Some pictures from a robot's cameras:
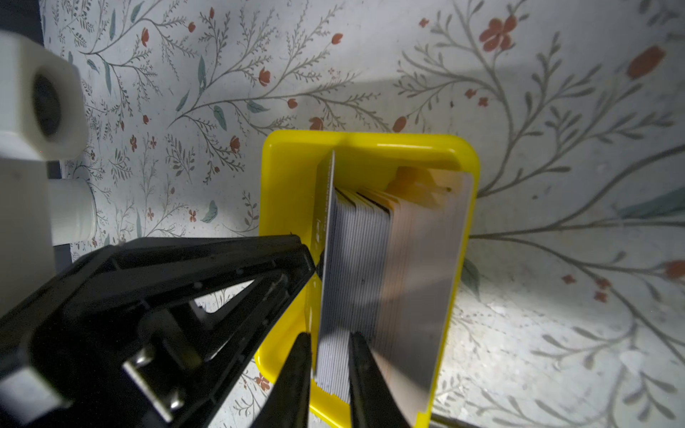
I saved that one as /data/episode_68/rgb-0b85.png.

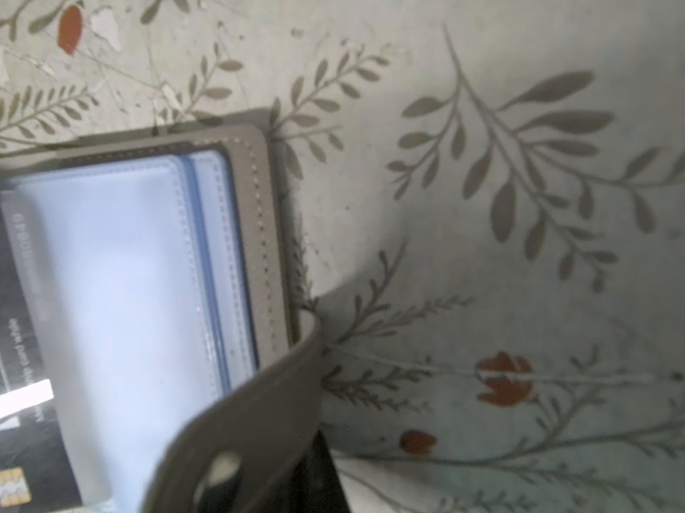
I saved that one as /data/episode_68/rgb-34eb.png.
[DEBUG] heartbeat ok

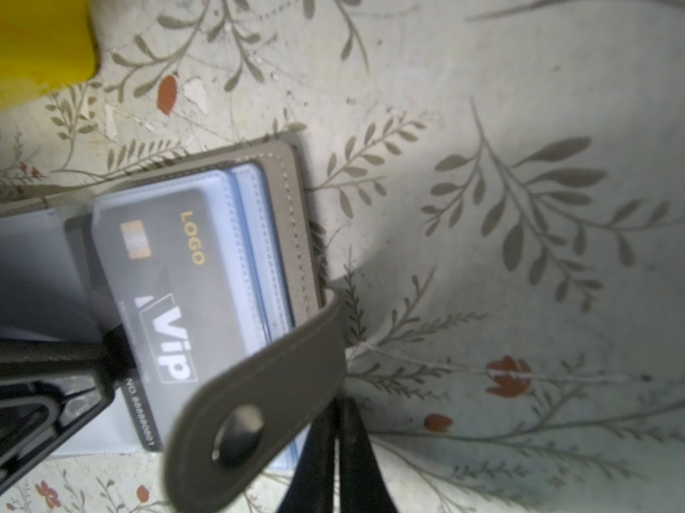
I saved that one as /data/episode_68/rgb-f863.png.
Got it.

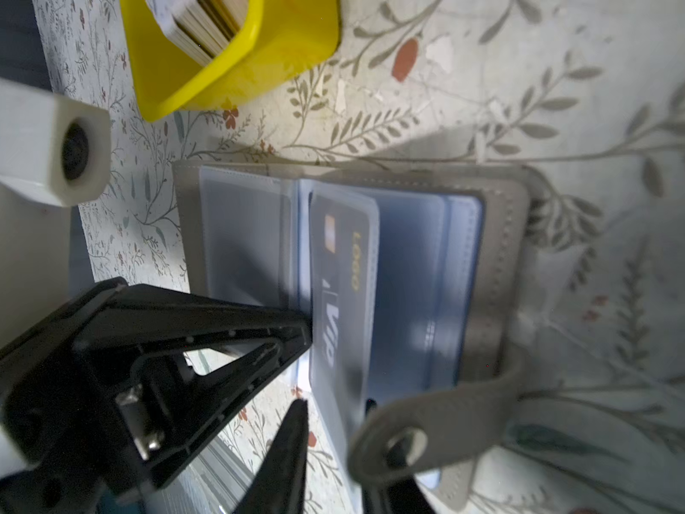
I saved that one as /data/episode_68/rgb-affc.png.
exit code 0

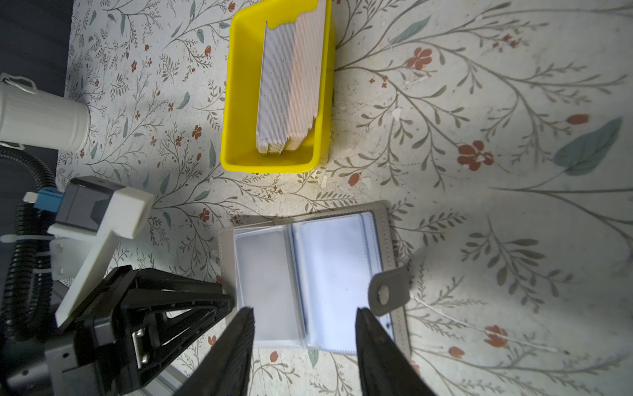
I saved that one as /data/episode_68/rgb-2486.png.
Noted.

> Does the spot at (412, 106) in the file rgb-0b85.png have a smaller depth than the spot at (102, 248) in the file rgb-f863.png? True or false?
false
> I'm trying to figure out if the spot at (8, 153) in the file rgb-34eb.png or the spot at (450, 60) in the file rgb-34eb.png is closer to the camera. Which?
spot at (450, 60) in the file rgb-34eb.png
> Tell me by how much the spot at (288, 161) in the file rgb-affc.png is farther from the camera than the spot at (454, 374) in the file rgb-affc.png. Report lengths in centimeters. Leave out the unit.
4.1
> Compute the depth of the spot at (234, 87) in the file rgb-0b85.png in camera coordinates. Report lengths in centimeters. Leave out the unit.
18.5
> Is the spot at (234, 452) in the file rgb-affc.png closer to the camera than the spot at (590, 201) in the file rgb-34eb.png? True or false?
false
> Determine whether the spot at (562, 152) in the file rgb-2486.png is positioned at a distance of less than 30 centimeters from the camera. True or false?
true
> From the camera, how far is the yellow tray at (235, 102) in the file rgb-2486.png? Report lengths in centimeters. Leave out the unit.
19.8
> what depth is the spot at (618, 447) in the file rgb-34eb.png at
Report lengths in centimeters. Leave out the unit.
9.0
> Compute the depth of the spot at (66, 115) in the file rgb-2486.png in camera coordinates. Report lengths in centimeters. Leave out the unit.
38.9
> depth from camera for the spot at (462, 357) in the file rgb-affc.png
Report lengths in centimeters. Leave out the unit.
8.5
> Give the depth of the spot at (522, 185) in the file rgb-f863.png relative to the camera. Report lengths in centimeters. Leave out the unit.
6.9
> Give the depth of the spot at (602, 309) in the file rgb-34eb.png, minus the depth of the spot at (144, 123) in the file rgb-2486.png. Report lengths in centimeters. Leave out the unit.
-24.6
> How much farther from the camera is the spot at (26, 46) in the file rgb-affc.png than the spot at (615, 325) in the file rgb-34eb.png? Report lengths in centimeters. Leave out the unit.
39.6
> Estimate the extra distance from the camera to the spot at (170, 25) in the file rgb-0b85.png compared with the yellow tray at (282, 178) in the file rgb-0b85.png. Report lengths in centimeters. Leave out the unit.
9.2
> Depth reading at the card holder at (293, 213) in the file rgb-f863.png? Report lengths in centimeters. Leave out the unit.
8.1
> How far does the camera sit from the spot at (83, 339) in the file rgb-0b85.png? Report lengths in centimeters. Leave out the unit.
6.8
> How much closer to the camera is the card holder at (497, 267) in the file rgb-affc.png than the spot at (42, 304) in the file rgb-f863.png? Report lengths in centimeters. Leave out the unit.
2.3
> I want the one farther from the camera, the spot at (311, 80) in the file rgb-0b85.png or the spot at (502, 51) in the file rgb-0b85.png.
spot at (311, 80) in the file rgb-0b85.png
